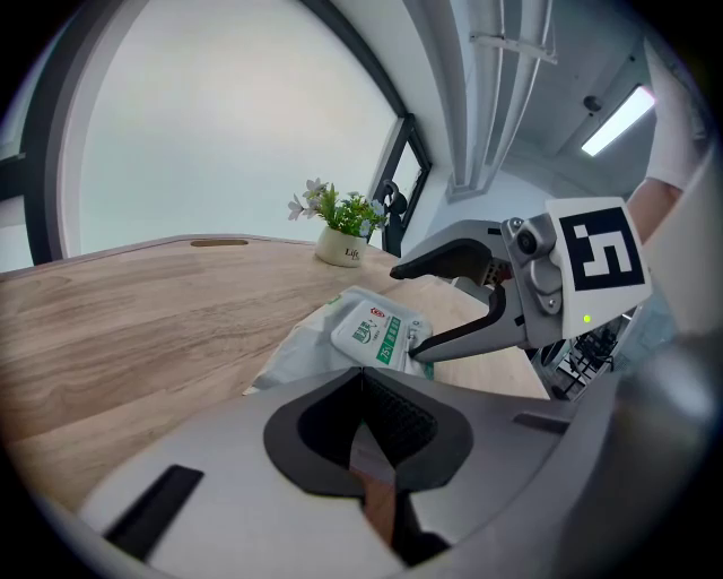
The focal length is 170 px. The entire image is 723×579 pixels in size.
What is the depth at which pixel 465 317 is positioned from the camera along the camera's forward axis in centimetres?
39.8

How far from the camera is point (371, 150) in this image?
3.335 feet

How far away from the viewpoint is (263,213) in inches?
26.85

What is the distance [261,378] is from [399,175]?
182.3 centimetres

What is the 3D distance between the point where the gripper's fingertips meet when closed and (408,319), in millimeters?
106

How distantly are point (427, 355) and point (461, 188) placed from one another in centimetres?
334.7

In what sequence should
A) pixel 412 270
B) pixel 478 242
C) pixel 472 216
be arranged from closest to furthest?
pixel 478 242, pixel 412 270, pixel 472 216

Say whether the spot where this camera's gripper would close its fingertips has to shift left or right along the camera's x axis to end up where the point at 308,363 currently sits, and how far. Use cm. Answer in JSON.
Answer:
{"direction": "left", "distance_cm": 3.9}

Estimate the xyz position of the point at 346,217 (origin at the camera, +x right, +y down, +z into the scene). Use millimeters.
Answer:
(-29, -154, 366)

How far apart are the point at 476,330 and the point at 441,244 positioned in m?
0.081

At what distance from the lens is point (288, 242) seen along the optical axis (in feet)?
1.425

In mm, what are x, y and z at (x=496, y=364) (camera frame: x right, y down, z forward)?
(243, 139, 239)

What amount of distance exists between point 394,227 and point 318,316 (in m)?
0.960

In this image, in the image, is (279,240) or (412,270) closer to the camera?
(412,270)

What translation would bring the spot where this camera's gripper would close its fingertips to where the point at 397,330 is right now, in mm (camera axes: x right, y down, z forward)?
(30, -9, 56)

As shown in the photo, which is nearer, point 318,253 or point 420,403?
point 420,403

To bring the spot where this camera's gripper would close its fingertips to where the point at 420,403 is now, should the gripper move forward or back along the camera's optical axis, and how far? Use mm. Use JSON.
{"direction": "back", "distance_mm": 53}

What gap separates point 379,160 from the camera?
113.5 centimetres

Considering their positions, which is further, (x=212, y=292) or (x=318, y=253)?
(x=318, y=253)

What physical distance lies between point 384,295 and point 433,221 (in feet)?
6.820

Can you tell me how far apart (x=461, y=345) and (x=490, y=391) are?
15.0cm

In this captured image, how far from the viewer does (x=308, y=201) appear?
1.180 feet

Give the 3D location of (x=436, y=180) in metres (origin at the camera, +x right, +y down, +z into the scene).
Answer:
(0.964, -1.321, 1.827)

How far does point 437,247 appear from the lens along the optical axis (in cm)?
14.9

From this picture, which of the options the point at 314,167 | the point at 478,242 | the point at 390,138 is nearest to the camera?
the point at 478,242

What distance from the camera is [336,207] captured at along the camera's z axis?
14.58 inches

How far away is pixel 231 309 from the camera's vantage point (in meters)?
0.161
